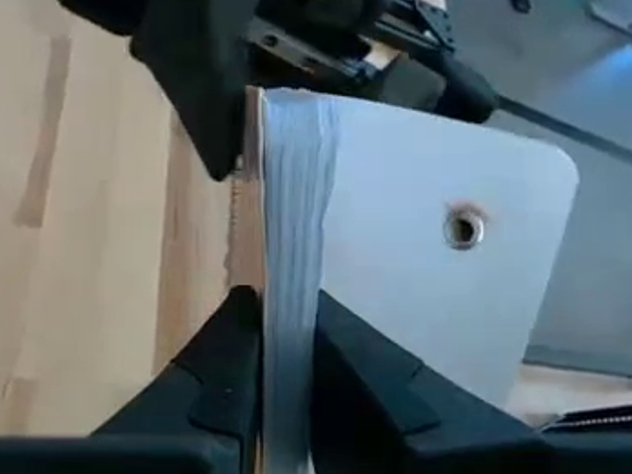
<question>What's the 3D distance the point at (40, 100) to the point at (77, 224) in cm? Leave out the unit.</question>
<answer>10.6</answer>
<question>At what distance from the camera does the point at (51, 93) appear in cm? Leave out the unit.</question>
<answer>44.2</answer>
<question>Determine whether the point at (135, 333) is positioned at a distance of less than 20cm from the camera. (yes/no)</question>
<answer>No</answer>
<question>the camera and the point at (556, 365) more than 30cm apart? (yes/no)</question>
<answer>Yes</answer>
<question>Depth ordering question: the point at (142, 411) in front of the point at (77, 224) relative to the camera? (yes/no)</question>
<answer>Yes</answer>
